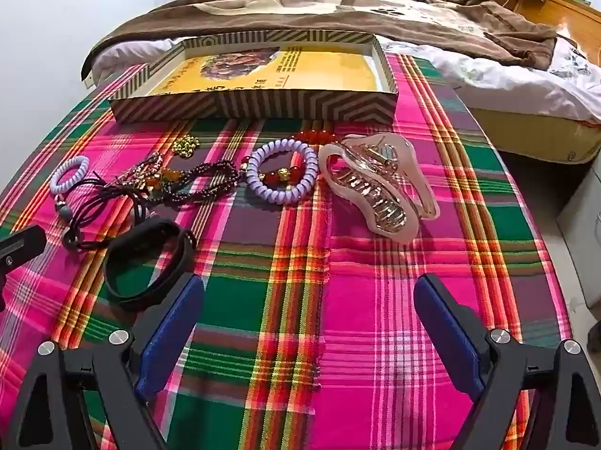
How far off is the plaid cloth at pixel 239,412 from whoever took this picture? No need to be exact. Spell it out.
one hundred nine millimetres
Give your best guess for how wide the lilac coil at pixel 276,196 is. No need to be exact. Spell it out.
fifty-two millimetres
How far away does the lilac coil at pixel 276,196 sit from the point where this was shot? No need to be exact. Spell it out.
one hundred ninety-seven millimetres
